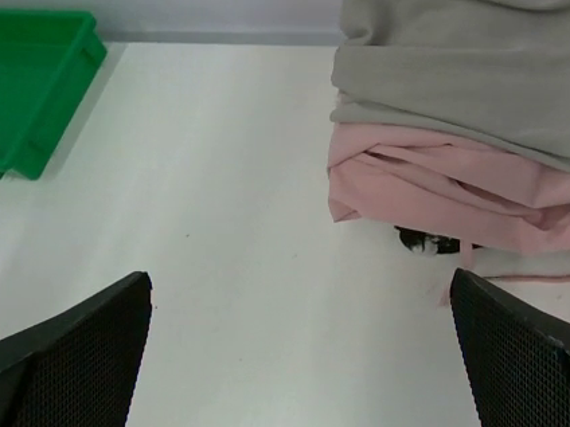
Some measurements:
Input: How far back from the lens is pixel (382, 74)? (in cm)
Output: 39.9 centimeters
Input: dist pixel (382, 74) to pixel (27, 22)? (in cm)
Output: 60.4 centimeters
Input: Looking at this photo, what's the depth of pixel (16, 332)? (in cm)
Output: 59.0 centimeters
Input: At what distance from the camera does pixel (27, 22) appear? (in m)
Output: 0.768 meters
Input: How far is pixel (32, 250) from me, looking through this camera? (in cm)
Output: 63.5 centimeters
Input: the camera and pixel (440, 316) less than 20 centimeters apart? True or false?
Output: False
